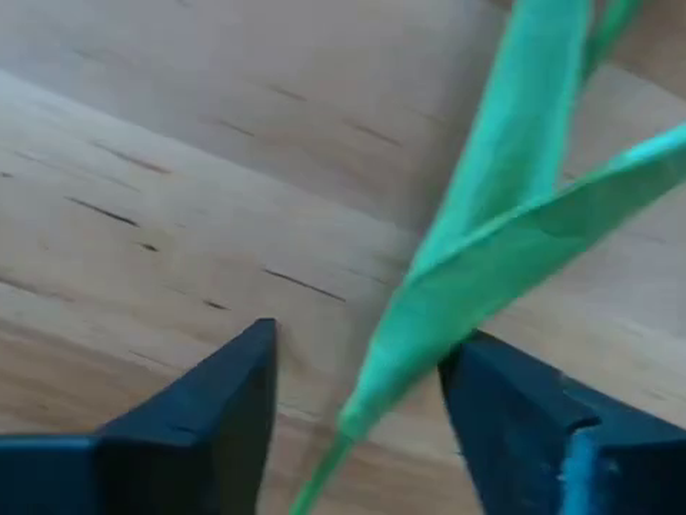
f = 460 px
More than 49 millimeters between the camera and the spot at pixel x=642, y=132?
Yes
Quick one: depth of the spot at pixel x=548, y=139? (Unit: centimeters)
8.4 centimeters
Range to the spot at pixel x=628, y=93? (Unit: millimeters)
89 millimeters
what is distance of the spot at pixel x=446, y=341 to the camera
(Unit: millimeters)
99 millimeters
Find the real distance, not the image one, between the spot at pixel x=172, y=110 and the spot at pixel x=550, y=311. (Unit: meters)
0.093 meters
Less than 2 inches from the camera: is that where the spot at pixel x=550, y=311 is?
No
